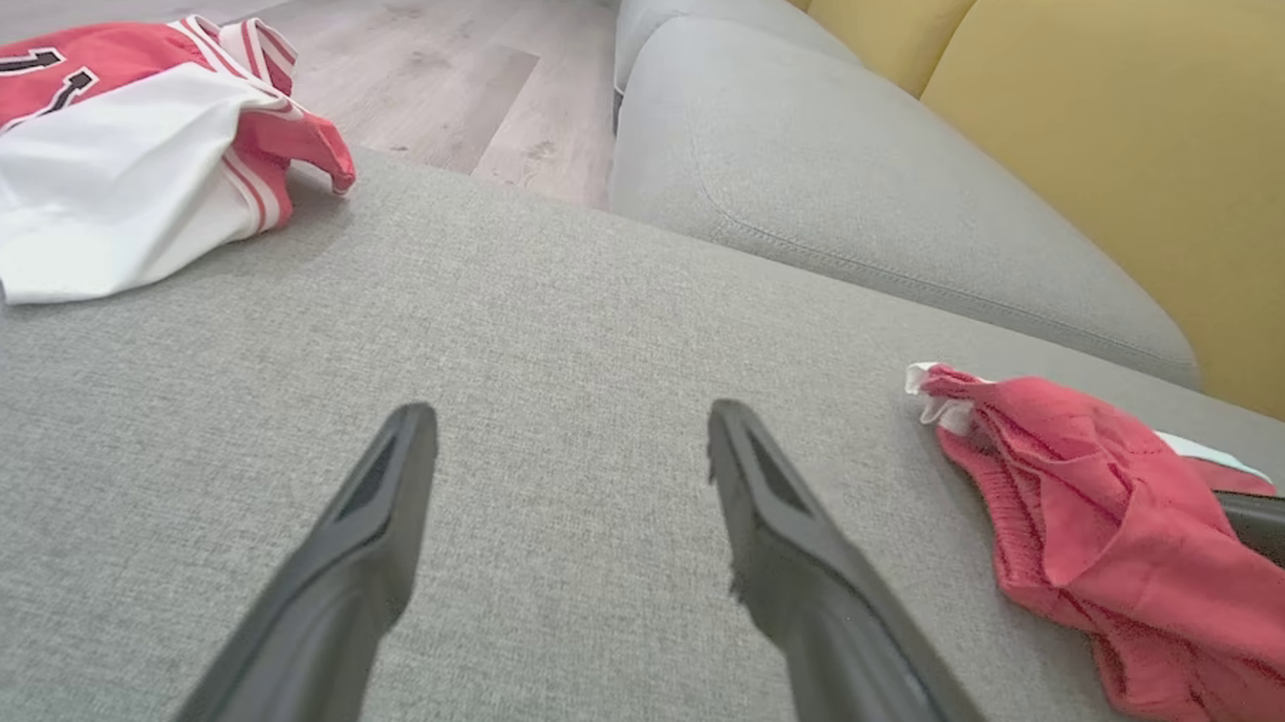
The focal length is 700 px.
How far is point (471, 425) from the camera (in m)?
0.236
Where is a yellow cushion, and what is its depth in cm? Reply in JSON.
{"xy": [1234, 125], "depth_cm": 74.5}
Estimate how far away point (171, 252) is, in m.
0.258
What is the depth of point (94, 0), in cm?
156.2
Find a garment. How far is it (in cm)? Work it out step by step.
Position in the image: (1228, 651)
Opposite edges: (1102, 682), (1243, 545)
Size in pixels = √((1243 − 1102)² + (682 − 545)²) = 197 px
Physical size ≈ 5.9 cm
Distance = focal length × physical size ÷ size in pixels = 700 × 5.9 ÷ 197 = 21.0 cm
